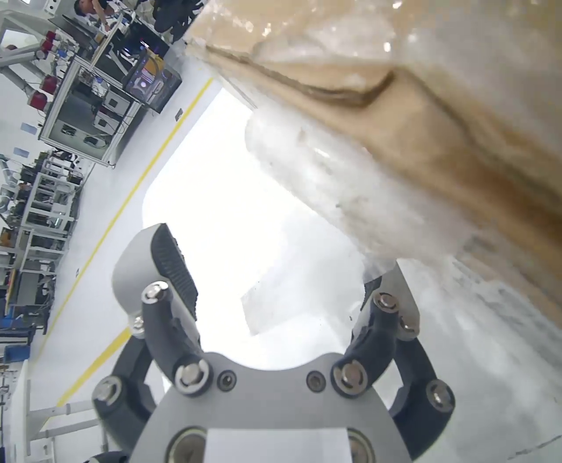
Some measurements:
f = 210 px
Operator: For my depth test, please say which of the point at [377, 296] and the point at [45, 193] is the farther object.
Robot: the point at [45, 193]
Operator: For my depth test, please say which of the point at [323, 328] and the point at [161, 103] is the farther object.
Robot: the point at [161, 103]
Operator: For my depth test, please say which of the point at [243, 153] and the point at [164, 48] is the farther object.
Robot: the point at [164, 48]
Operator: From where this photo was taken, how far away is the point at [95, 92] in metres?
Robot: around 2.71 m
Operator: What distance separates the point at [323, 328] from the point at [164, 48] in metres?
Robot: around 4.04 m
